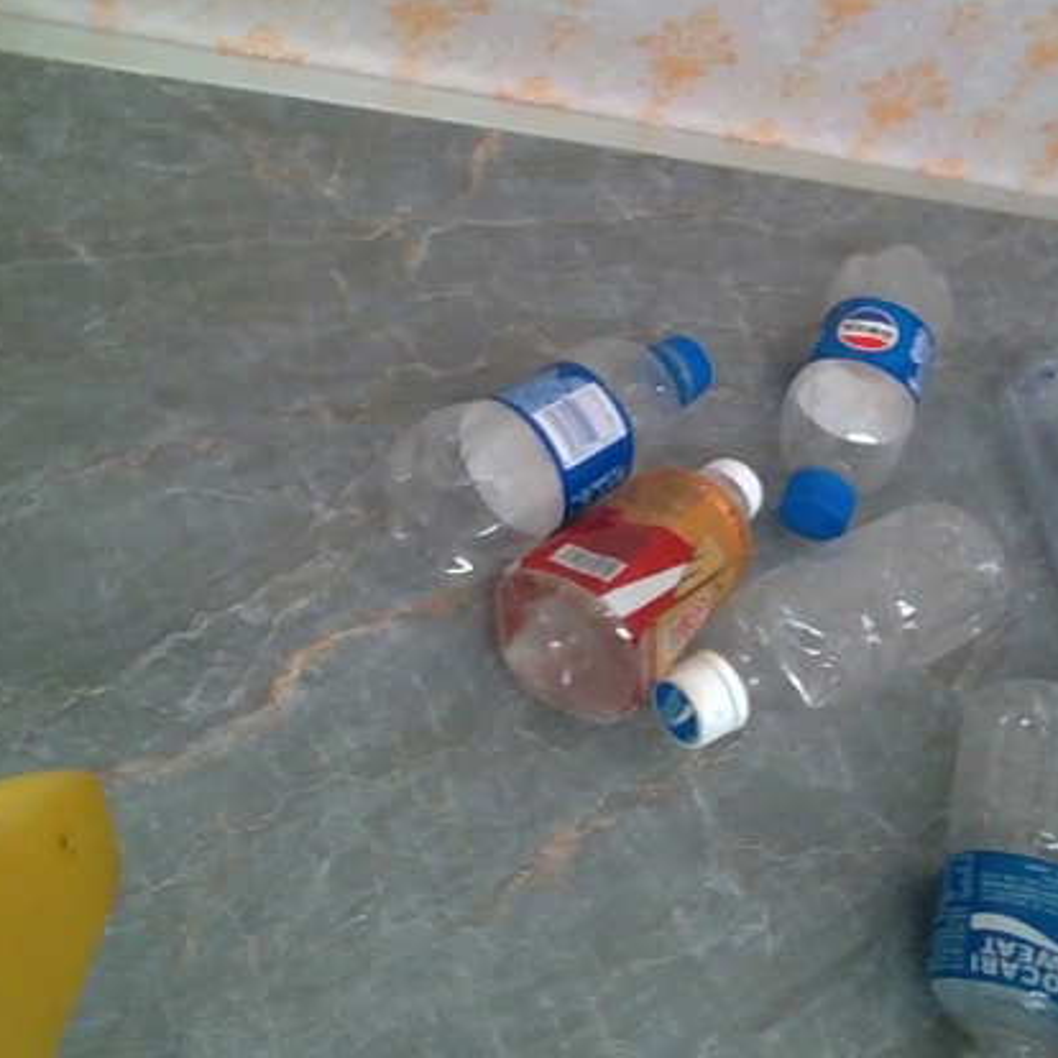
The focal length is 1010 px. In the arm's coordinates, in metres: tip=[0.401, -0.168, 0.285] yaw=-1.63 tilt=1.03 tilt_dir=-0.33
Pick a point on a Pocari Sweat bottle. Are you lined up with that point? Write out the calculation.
Pocari Sweat bottle: pixel (1031, 867)
Spot straight below the gripper: (255, 959)
Offset right in the image ~ 0.262 m
Offset up in the image ~ 0.031 m
Image right, in the arm's axes = (cos(yaw), sin(yaw)) = (cos(-1.63), sin(-1.63)) = (-0.059, -0.998)
Image up, in the arm's axes = (-sin(yaw), cos(yaw)) = (0.998, -0.059)
Move = offset right * image right + offset up * image up = 0.262 * (-0.059, -0.998) + 0.031 * (0.998, -0.059) = (0.015, -0.263) m
Goal = tip + move = (0.401, -0.168) + (0.015, -0.263) = (0.416, -0.431) m
Distance to move = sqrt(0.015**2 + (-0.263)**2) = 0.263 m
Lined up (within 0.02 m)? 0.263 >= 0.02, so no
